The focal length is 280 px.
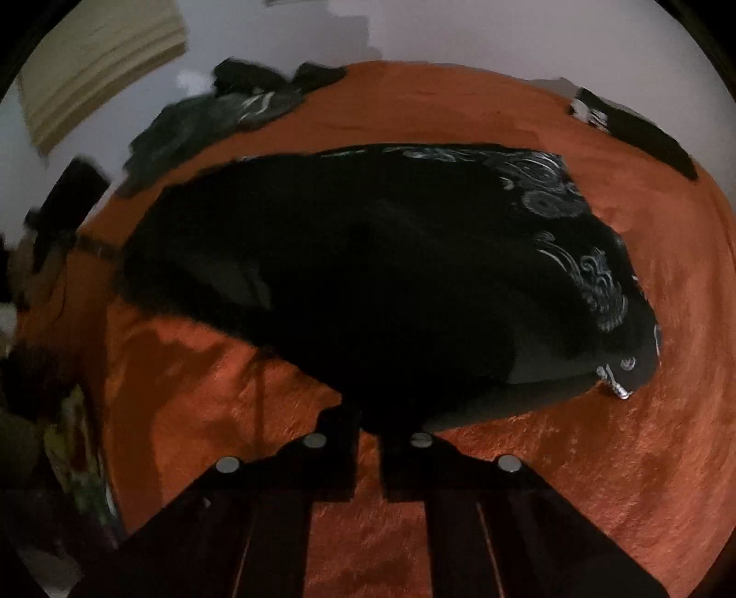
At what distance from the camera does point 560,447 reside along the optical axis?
13.4 centimetres

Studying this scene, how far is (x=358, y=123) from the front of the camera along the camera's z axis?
416 mm

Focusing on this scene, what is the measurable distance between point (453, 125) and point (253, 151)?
35.5cm

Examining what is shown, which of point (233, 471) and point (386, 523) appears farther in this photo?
point (386, 523)

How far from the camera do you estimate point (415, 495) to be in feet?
0.226

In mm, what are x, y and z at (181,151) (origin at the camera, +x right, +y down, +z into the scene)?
(-463, -399, 510)

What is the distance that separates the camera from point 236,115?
50.9 centimetres

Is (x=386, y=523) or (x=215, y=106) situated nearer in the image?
(x=386, y=523)

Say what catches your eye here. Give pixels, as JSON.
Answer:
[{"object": "black patterned garment", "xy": [414, 258]}, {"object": "orange blanket", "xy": [598, 460]}]

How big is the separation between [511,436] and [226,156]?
61.2cm

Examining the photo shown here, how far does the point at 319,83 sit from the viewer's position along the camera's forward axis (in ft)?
2.190

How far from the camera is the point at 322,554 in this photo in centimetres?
11.9

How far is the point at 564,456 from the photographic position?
0.131m

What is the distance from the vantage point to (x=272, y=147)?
424 millimetres

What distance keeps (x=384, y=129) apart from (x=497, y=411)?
1.421 feet

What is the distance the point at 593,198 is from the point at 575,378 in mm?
228

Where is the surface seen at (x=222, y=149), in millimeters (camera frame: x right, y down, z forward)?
(-315, -351, 482)

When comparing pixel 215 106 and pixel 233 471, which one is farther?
pixel 215 106
